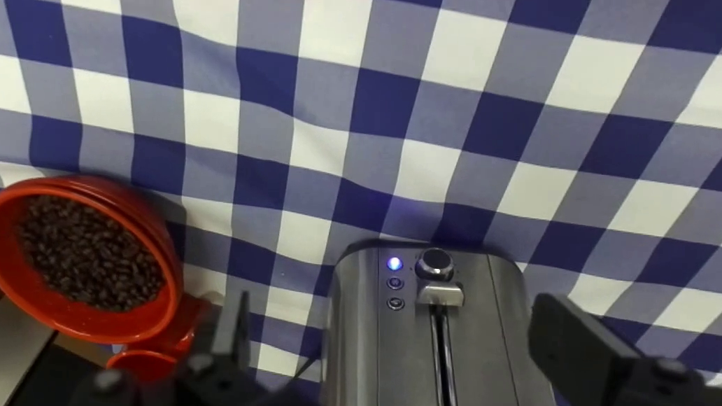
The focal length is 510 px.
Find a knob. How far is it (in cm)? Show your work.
Position in the image: (436, 263)
Opposite edges: (416, 261), (453, 266)
Apparent span = sqrt((453 - 416)^2 + (266 - 261)^2) = 37 px
True span ≈ 2.6 cm
Distance = focal length * true span / apparent span = 510 * 2.6 / 37 = 35.8 cm
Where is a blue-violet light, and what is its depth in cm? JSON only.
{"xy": [394, 263], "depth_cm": 37.8}
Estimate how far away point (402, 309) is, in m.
0.351
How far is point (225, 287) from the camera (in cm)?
47.7
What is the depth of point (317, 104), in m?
0.348
